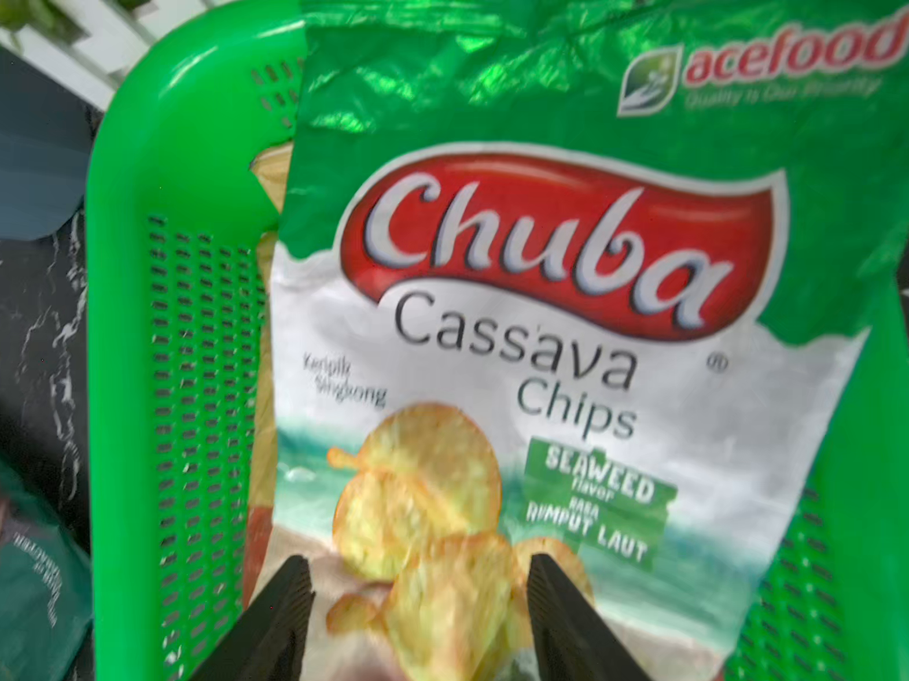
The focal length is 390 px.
teleop check: sideways distance from claw to the green basket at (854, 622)? (in mm) Roughly is fine. Roughly 122 mm to the right.
Teleop check: in the wrist view, should I jog up or down to line up with the green-white cassava chips bag at (600, 203), and how far? (in mm) Roughly is fine. Roughly 72 mm up.
What's the approach distance from the fingertips to the green-white cassava chips bag at (600, 203)? (in mm) Roughly is fine. The green-white cassava chips bag at (600, 203) is 68 mm ahead.
Along the tool's up/down axis, how far is the green basket from the gripper's pointing line? (in mm) Roughly is fine. A correction of 25 mm down.
How much left-right adjustment before the fingers are lined up with the green-white cassava chips bag at (600, 203)? (in mm) Roughly is fine. Close to 56 mm to the right.
